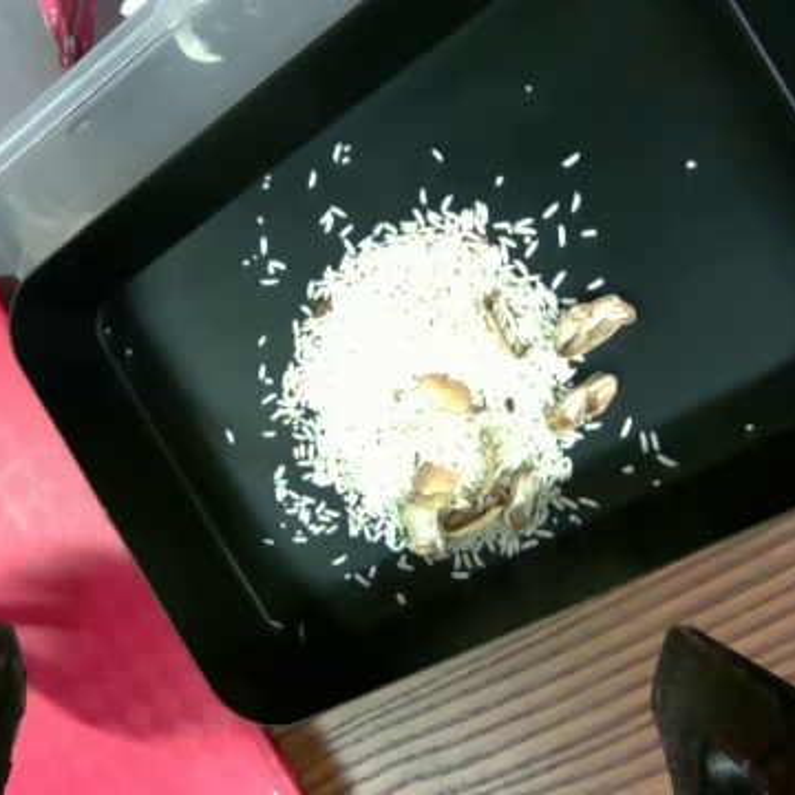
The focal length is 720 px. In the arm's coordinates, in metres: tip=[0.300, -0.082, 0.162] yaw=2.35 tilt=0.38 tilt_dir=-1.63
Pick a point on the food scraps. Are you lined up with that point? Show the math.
Food scraps: pixel (444, 398)
Where the gripper would land: (461, 431)
Gap right in the picture ≈ -0.006 m
Gap up in the picture ≈ 0.011 m
Picture right, in the arm's axes = (cos(yaw), sin(yaw)) = (cos(2.35), sin(2.35)) = (-0.703, 0.711)
Picture up, in the arm's axes = (-sin(yaw), cos(yaw)) = (-0.711, -0.703)
Move = gap right · picture right + gap up · picture up = -0.006 · (-0.703, 0.711) + 0.011 · (-0.711, -0.703) = (-0.004, -0.012) m
Target = tip + move = (0.300, -0.082) + (-0.004, -0.012) = (0.296, -0.094) m
Distance to move = √((-0.004)² + (-0.012)²) = 0.013 m
Lined up (within 0.02 m)? 0.013 < 0.02, so yes
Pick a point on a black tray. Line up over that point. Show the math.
Black tray: pixel (787, 199)
Where the gripper would land: (461, 431)
Gap right in the picture ≈ 0.096 m
Gap up in the picture ≈ 0.076 m
Picture right, in the arm's axes = (cos(yaw), sin(yaw)) = (cos(2.35), sin(2.35)) = (-0.703, 0.711)
Picture up, in the arm's axes = (-sin(yaw), cos(yaw)) = (-0.711, -0.703)
Move = gap right · picture right + gap up · picture up = 0.096 · (-0.703, 0.711) + 0.076 · (-0.711, -0.703) = (-0.122, 0.015) m
Target = tip + move = (0.300, -0.082) + (-0.122, 0.015) = (0.178, -0.067) m
Distance to move = √((-0.122)² + 0.015²) = 0.123 m
Lined up before the move (within 0.02 m)? 0.123 ≥ 0.02, so no
